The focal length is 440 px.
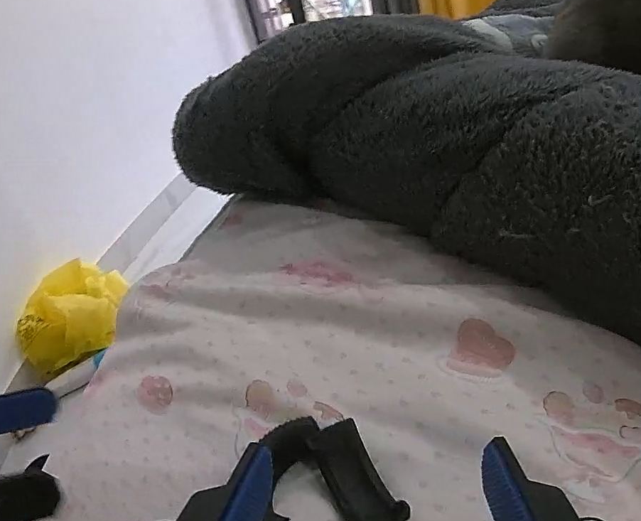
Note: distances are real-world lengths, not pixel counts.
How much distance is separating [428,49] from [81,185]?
4.055 feet

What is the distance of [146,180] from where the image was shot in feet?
4.834

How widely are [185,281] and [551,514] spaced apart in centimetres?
26.4

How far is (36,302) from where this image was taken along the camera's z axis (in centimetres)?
95.8

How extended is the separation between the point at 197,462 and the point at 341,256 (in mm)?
158

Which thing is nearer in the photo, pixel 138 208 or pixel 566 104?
pixel 566 104

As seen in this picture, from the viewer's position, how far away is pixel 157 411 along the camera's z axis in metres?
0.205

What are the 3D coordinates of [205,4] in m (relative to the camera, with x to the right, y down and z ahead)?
(-0.563, -1.204, 1.737)

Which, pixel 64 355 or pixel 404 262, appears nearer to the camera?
pixel 404 262

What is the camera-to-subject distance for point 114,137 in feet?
4.336

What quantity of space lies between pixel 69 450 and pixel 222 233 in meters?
0.207

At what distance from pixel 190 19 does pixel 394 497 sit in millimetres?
2003

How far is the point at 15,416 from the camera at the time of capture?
15.8 centimetres

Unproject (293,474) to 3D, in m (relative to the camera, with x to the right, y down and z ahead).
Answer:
(-0.013, 0.086, 0.162)

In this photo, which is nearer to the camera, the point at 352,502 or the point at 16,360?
the point at 352,502

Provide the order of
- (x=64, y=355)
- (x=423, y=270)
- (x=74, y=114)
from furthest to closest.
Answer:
(x=74, y=114) → (x=64, y=355) → (x=423, y=270)

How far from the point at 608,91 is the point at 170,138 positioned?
1.641 m

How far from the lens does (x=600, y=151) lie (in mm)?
161

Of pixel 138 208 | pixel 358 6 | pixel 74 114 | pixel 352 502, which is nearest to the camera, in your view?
pixel 352 502

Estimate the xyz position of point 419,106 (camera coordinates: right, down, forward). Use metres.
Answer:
(0.055, -0.091, 0.241)

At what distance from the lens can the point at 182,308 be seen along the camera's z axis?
270 mm

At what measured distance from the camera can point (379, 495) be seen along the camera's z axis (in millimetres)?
141

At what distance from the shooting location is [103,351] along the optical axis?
947 mm
